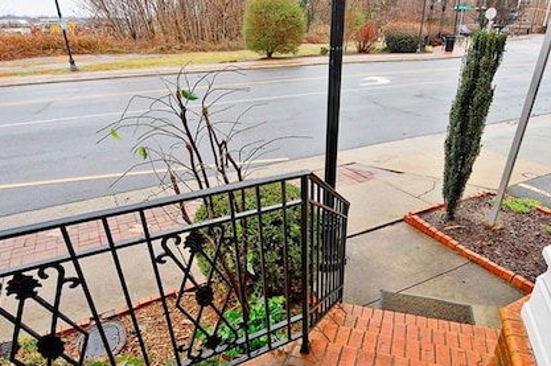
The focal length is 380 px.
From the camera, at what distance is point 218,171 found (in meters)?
2.92

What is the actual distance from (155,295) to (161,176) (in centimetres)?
306

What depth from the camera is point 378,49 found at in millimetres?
21811

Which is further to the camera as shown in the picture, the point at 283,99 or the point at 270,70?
the point at 270,70

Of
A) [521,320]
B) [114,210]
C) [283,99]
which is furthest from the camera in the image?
[283,99]

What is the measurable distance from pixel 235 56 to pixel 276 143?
39.5 ft

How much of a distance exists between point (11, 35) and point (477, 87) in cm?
2114

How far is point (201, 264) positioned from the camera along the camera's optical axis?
275cm

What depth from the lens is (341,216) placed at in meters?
2.59

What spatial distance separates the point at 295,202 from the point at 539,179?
5.26m

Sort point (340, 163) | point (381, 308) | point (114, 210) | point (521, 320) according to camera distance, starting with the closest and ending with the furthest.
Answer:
1. point (114, 210)
2. point (521, 320)
3. point (381, 308)
4. point (340, 163)

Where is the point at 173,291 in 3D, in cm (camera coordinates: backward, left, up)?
(-318, 83, -91)

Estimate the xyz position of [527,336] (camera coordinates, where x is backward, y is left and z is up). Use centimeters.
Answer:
(-186, -138, -84)

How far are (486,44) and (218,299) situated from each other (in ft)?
10.9

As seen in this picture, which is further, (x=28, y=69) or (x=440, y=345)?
(x=28, y=69)

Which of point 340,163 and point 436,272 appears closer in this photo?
point 436,272

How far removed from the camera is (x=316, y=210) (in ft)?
7.70

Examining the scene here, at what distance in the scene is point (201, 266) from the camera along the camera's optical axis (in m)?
2.75

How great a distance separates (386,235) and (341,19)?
7.49 ft

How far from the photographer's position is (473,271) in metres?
3.38

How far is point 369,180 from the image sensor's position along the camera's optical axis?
17.8 ft

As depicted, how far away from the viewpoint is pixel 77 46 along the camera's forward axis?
1977 centimetres

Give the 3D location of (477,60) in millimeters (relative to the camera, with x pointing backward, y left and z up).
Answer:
(-3551, -1942, 1168)
